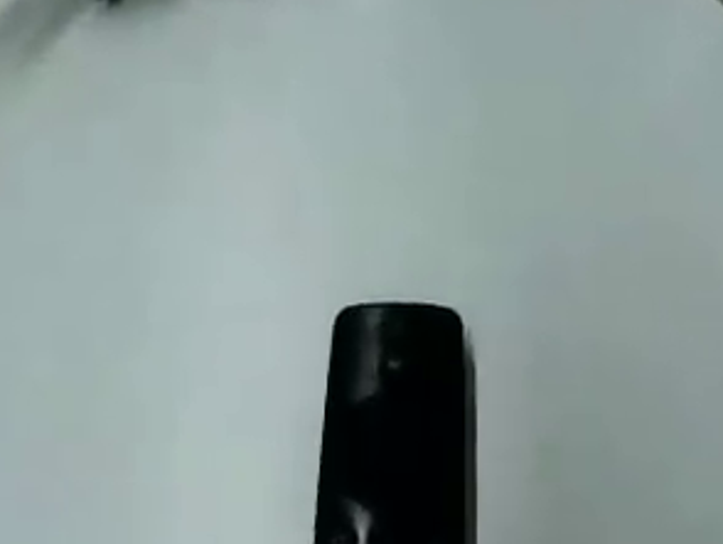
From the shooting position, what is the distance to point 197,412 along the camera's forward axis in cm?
15.9

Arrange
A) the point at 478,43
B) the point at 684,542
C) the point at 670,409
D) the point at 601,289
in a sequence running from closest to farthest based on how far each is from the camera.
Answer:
the point at 684,542, the point at 670,409, the point at 601,289, the point at 478,43

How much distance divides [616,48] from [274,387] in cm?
27.9

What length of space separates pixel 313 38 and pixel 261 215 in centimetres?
14.2

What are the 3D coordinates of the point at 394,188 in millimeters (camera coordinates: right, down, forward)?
(13, -34, 207)

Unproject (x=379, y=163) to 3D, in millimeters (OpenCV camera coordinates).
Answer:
(7, -46, 216)

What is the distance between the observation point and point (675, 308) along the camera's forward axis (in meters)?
0.17

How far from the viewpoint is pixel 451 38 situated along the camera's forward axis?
0.28m

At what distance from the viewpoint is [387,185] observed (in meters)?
0.21

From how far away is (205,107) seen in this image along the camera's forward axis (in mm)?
254

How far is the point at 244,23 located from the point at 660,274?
28.1cm

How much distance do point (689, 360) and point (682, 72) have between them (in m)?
0.21

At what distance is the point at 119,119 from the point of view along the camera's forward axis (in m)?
0.26

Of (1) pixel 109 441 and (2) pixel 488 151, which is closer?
(1) pixel 109 441

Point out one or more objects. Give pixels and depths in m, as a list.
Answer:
- white table [67, 387]: 0.169 m
- long black remote [389, 537]: 0.109 m

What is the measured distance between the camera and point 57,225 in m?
0.22

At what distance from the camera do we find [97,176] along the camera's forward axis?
0.23 m

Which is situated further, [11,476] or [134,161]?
[134,161]
